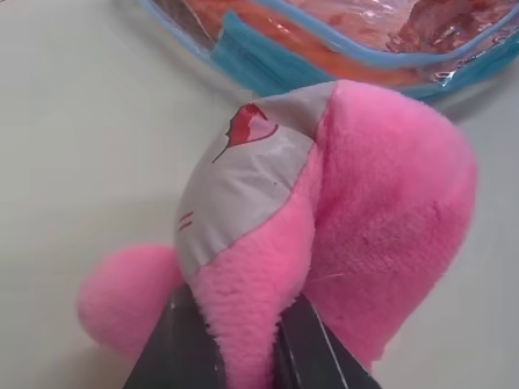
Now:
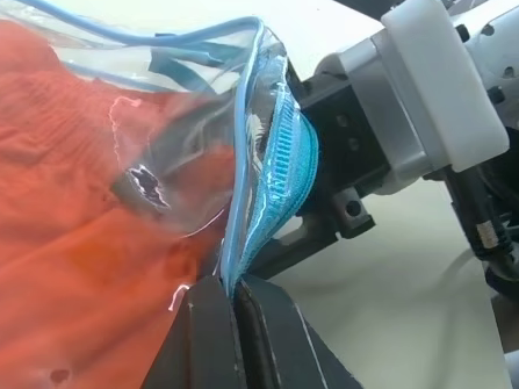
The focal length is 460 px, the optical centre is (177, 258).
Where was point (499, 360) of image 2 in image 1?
out of view
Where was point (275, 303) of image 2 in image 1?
on the gripper
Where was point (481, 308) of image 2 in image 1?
out of view
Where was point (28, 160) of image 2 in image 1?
out of view
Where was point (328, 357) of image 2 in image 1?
on the gripper
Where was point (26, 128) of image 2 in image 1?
out of view
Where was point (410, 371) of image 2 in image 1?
out of view
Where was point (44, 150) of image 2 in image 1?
out of view
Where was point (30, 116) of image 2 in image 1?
out of view
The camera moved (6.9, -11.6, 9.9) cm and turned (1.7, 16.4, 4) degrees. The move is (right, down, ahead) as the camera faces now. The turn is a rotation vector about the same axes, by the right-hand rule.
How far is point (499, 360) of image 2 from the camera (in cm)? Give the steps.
Match in image 1: out of view, so can't triangulate
Depth ≈ 23.7 cm
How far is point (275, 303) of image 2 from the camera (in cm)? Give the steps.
Match in image 1: it moves with the camera, so can't triangulate
Depth ≈ 7.7 cm
